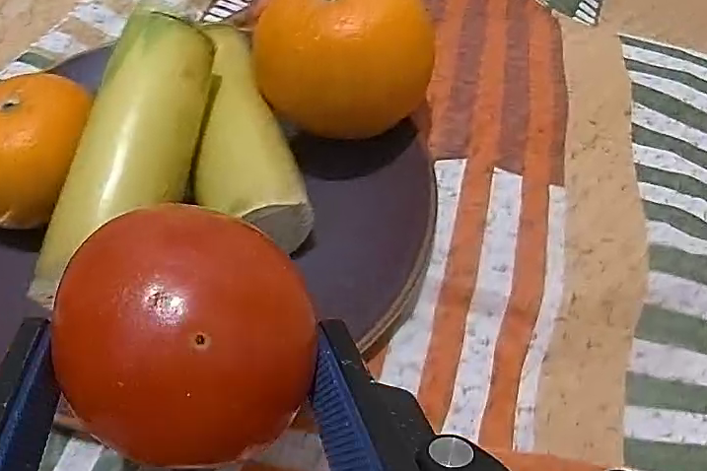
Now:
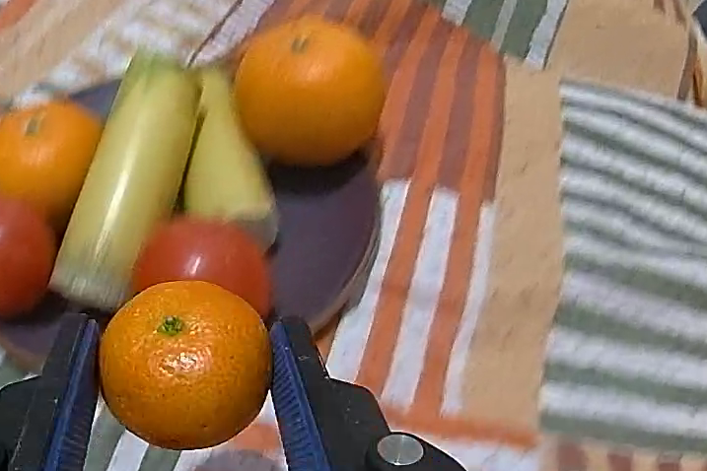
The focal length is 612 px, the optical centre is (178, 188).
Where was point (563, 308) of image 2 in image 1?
[648, 313]
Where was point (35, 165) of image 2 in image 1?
[14, 145]
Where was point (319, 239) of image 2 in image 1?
[362, 232]
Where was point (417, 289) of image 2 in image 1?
[482, 294]
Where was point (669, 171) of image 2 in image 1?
out of view
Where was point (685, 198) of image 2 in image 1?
out of view
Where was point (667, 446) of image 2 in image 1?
out of view
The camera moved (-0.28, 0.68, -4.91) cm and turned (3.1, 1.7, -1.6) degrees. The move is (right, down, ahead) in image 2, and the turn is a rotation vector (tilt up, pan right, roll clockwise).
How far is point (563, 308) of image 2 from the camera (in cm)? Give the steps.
In image 1: (648, 313)
Lens distortion: too large to triangulate
Estimated depth ~ 21.3 cm
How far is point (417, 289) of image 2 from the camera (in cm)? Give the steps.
In image 1: (482, 294)
Lens distortion: too large to triangulate
Estimated depth ~ 23.2 cm
